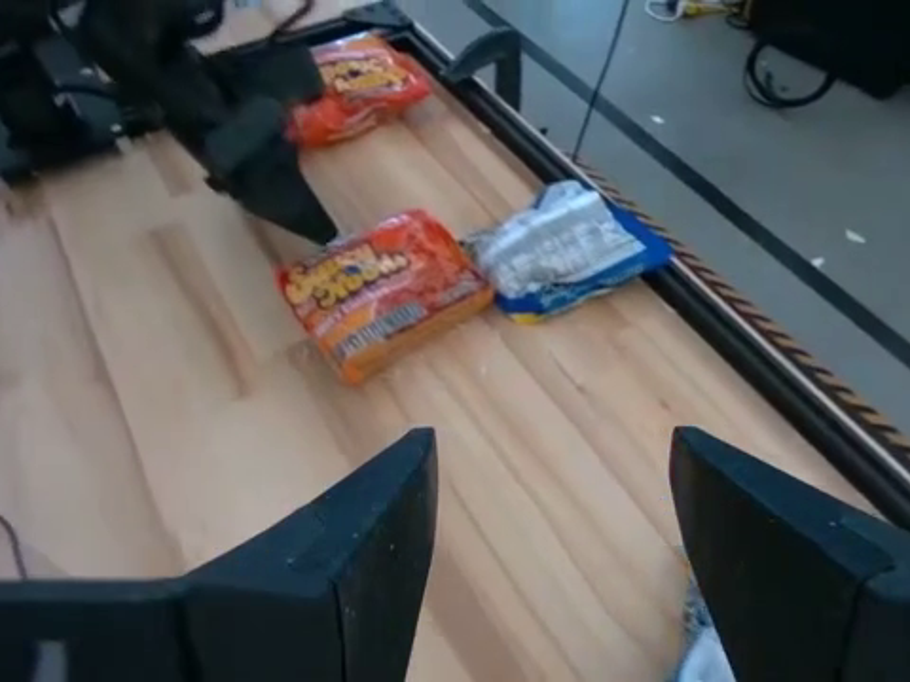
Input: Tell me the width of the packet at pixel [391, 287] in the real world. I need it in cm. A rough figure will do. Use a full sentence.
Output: The width across the packet at pixel [391, 287] works out to 13 cm.
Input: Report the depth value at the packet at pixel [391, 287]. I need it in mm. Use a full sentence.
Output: The packet at pixel [391, 287] appears at a camera distance of 447 mm.
